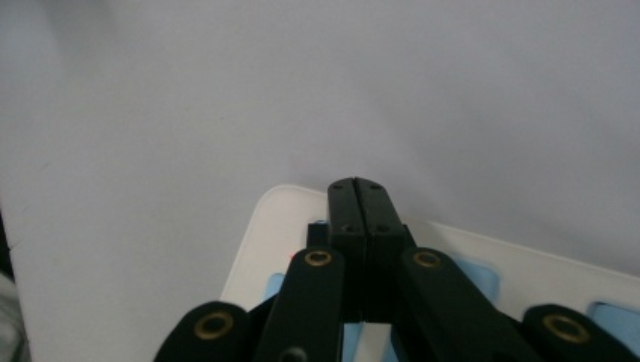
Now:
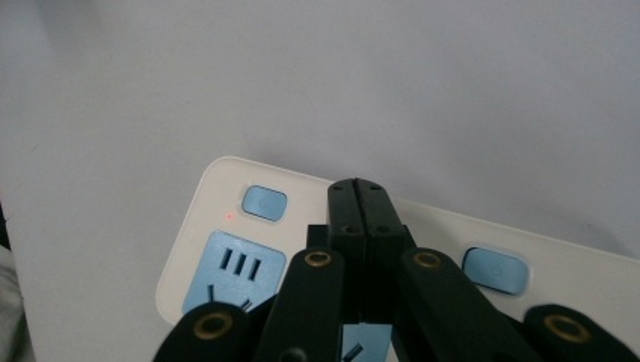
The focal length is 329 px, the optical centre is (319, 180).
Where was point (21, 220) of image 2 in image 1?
[28, 249]
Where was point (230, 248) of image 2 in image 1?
hidden
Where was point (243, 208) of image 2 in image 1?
hidden
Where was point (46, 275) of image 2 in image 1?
[57, 313]
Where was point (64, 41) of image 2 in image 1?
[76, 47]
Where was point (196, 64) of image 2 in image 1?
[230, 75]
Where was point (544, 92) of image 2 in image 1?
[635, 115]
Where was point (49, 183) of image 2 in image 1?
[60, 205]
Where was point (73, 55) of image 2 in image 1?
[86, 62]
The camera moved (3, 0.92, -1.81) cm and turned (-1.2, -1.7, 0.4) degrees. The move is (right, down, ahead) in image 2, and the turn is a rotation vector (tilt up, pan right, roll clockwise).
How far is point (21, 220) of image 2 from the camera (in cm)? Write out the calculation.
Match in image 1: (28, 249)
Lens distortion: small
Without the rotation = (28, 249) rotated by (1.2, 1.7, -0.4) degrees = (47, 242)
Disparity in x = 47 − 21 = 26 px
Pixels from centre = 47 − 319 = -272 px
Depth = (focal length × move right − pixels from centre × move ahead) / disparity = (329 × 3 − (-272) × (-1.81)) / 26 = (987 − 492.32) / 26 = 494.68 / 26 = 19.0 cm
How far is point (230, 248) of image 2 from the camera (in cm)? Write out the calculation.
Match in image 1: hidden, so can't triangulate
Estimated depth ≈ 12.7 cm
